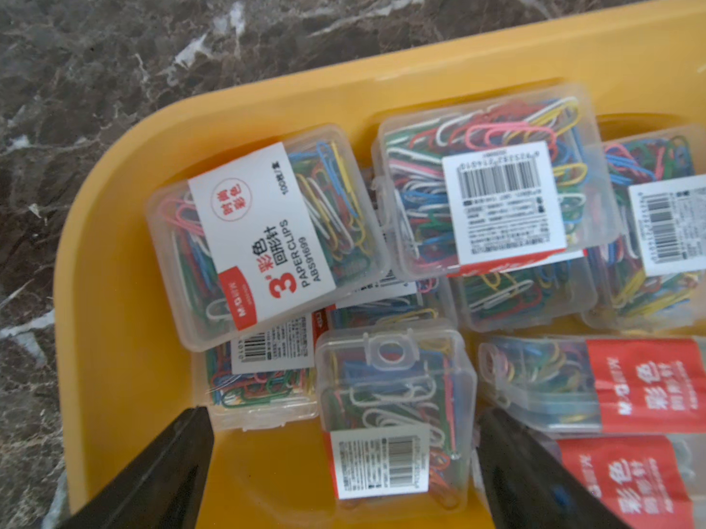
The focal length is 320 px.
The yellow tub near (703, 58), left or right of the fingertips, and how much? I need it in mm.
116mm to the right, approximately.
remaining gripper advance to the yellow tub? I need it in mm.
55mm forward.
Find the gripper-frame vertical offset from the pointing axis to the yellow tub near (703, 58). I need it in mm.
It's 91mm up in the gripper's frame.
